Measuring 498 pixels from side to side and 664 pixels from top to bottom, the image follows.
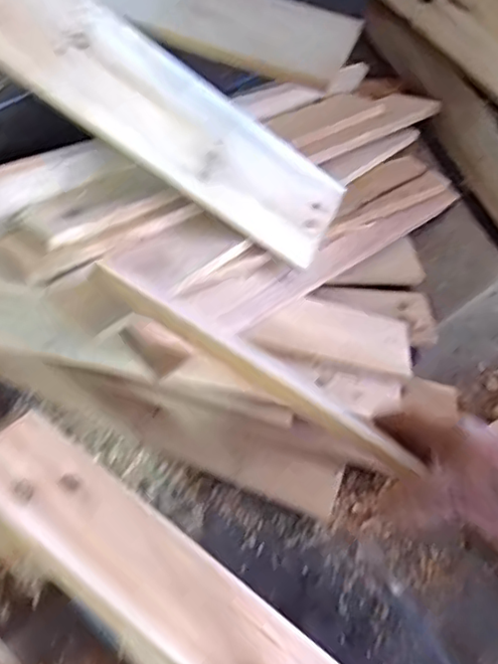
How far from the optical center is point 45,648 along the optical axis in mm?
584

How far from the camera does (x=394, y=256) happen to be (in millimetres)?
760

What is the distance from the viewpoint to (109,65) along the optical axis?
0.540m

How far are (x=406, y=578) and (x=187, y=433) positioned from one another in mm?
252

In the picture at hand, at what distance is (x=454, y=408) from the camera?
67.1 centimetres

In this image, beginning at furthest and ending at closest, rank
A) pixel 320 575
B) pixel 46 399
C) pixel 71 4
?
pixel 46 399
pixel 320 575
pixel 71 4

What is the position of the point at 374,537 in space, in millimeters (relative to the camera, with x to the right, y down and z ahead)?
(122, 199, 632)

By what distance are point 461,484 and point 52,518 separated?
0.895ft

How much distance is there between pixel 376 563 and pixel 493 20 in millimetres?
750

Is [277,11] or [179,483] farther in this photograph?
[179,483]

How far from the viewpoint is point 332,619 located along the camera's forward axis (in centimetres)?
60.3

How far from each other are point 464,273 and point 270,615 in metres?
0.455

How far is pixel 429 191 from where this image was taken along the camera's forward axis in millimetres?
770

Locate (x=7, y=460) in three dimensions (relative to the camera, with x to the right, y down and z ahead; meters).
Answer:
(-0.163, 0.086, 0.429)

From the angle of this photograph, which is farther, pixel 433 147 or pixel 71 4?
pixel 433 147

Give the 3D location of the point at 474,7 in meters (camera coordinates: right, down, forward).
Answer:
(0.326, -0.470, 0.889)

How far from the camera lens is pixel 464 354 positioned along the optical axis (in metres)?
0.728

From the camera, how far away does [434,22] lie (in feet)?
2.819

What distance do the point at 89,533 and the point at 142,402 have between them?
0.238m

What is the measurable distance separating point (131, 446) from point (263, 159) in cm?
32.4

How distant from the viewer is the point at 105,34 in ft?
1.757

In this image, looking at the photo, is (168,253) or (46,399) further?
(46,399)

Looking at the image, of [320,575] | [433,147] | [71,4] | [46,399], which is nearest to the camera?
[71,4]
